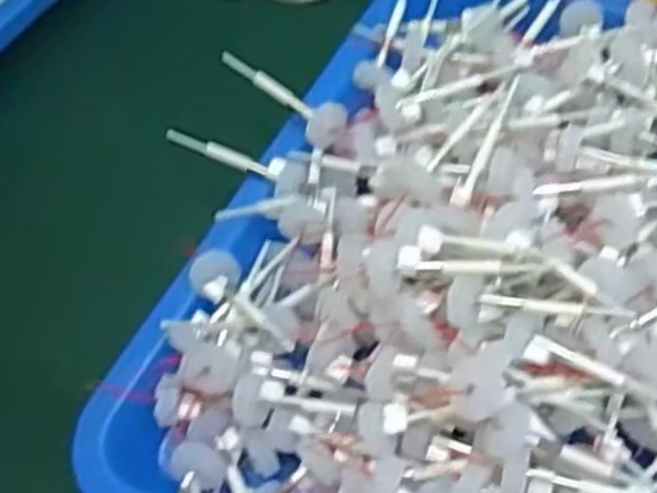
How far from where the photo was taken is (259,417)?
347 millimetres

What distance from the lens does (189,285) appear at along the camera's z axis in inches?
15.12

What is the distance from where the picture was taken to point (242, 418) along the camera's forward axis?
34.6 centimetres

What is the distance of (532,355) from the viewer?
0.307 metres

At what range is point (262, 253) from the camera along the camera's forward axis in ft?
1.265

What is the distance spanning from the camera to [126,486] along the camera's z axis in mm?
373

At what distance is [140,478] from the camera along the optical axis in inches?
14.81

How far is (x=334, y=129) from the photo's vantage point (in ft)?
1.314
